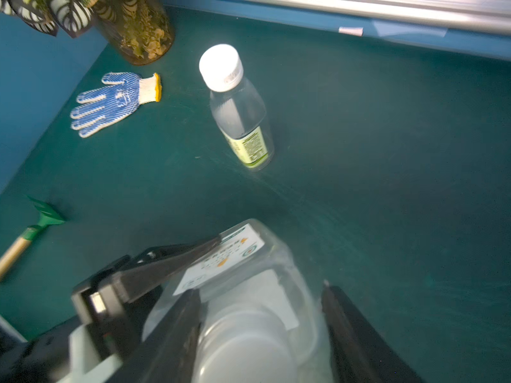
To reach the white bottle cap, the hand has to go left.
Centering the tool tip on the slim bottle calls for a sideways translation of 3.0 cm left.
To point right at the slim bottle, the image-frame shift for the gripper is up.
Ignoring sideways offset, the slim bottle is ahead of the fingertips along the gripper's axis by 18.6 cm.
